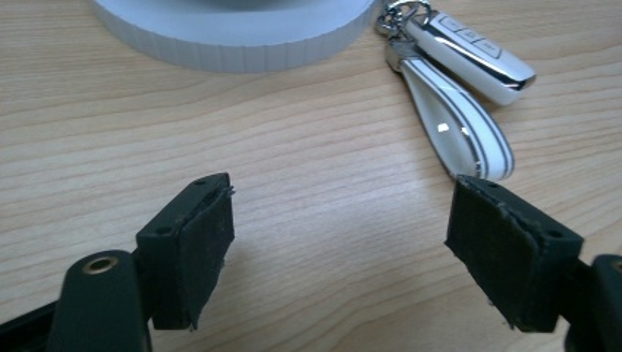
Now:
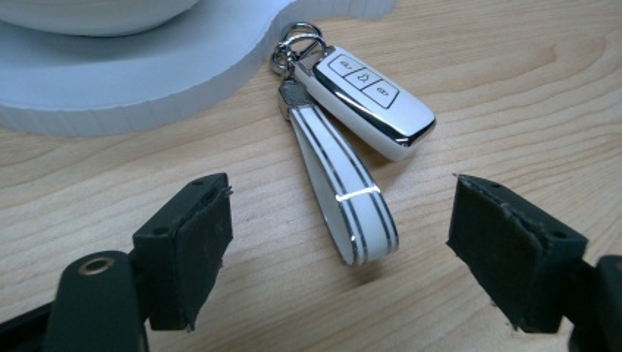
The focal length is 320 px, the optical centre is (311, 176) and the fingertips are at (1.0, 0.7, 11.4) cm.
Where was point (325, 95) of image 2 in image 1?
[437, 46]
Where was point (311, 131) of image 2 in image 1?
[425, 75]
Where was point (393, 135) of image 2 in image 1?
[504, 80]
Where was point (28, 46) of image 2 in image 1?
out of view
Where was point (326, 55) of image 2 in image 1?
[433, 16]
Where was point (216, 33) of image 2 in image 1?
out of view
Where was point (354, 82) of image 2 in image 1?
[464, 37]
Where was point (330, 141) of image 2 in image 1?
[445, 85]
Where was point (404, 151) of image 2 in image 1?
[512, 95]
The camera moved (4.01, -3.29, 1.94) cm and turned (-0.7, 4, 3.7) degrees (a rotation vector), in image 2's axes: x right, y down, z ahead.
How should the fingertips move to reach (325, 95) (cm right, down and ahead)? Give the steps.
Match in image 1: (437, 46)
Lens distortion: small
With the camera's turn undone = (437, 46) rotated by (0.7, -4, -3.7) degrees = (404, 38)
Shift in x = 404 − 325 = 79 px
Pixels from centre = 404 − 311 = 93 px
Depth = (focal length × move right − pixels from centre × move ahead) ÷ shift = (320 × 4.01 − 93 × 1.94) ÷ 79 = (1283.2 − 180.42) ÷ 79 = 1102.78 ÷ 79 = 14.0 cm
Right of the camera = (x − centre x) × depth ÷ focal length = (325 − 311) × 14.0 ÷ 320 = 0.6 cm
Down from the camera = (y − centre y) × depth ÷ focal length = (95 − 176) × 14.0 ÷ 320 = -3.5 cm
Offset = (right, down, depth) − fingertips = (0.6, -3.5, 14.0) − (1.0, 0.7, 11.4) = (-0.4, -4.2, 2.6) cm
Between the fingers? no
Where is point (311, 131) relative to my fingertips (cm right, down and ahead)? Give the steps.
Match in image 1: (425, 75)
Lens distortion: small
With the camera's turn undone = (425, 75) rotated by (0.7, -4, -3.7) degrees = (394, 67)
Shift in x = 394 − 311 = 83 px
Pixels from centre = 394 − 311 = 83 px
Depth = (focal length × move right − pixels from centre × move ahead) ÷ shift = (320 × 4.01 − 83 × 1.94) ÷ 83 = (1283.2 − 161.02) ÷ 83 = 1122.18 ÷ 83 = 13.5 cm
Right of the camera = (x − centre x) × depth ÷ focal length = (311 − 311) × 13.5 ÷ 320 = 0.0 cm
Down from the camera = (y − centre y) × depth ÷ focal length = (131 − 176) × 13.5 ÷ 320 = -1.9 cm
Offset = (right, down, depth) − fingertips = (0.0, -1.9, 13.5) − (1.0, 0.7, 11.4) = (-1.0, -2.6, 2.1) cm
Between the fingers? no
